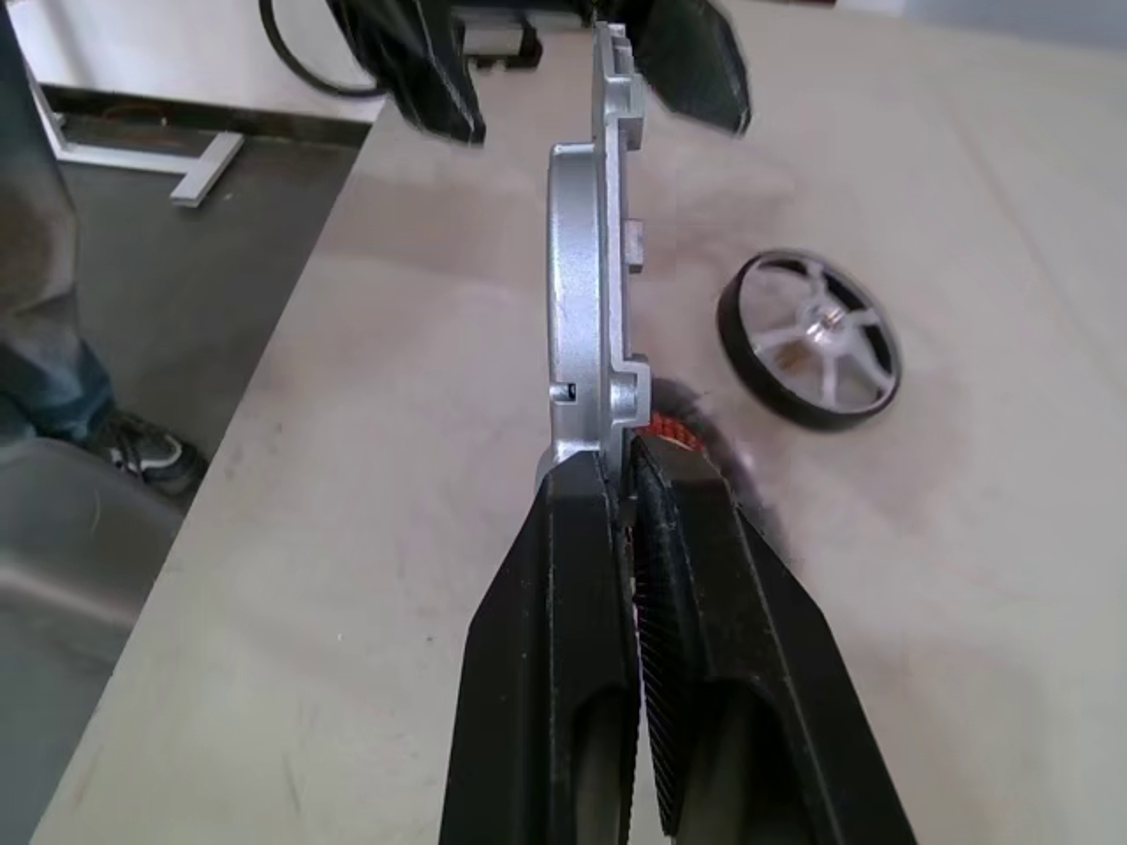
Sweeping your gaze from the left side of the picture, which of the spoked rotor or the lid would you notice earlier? the lid
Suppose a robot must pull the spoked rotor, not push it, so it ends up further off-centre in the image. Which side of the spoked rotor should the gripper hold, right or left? right
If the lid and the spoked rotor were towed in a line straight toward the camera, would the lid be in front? yes
